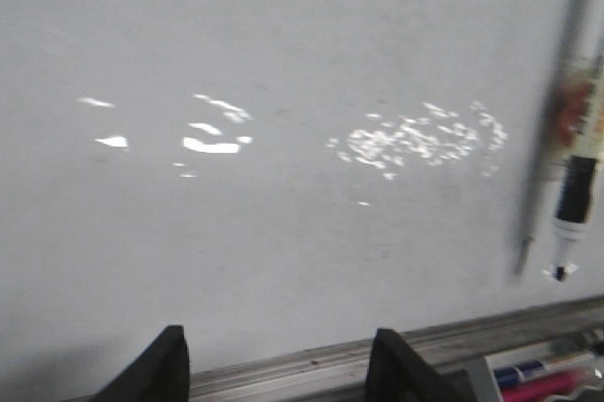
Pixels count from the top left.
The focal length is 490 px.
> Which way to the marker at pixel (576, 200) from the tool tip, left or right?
right
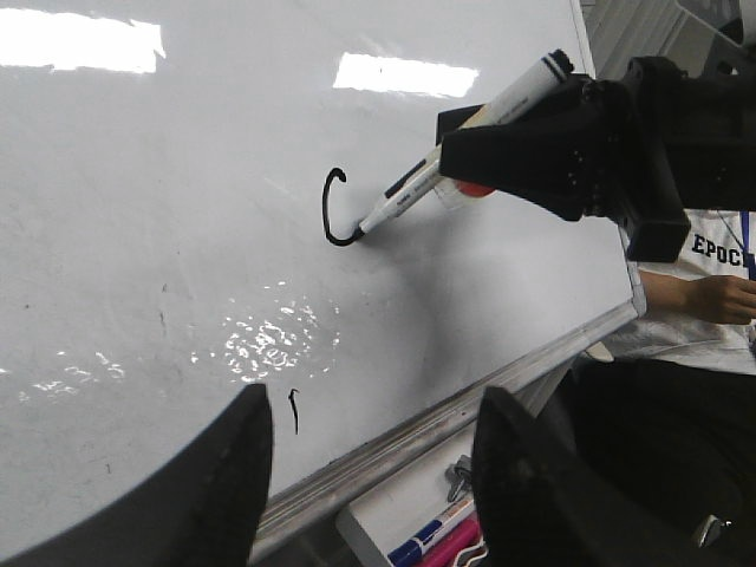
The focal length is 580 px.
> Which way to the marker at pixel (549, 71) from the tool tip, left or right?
right
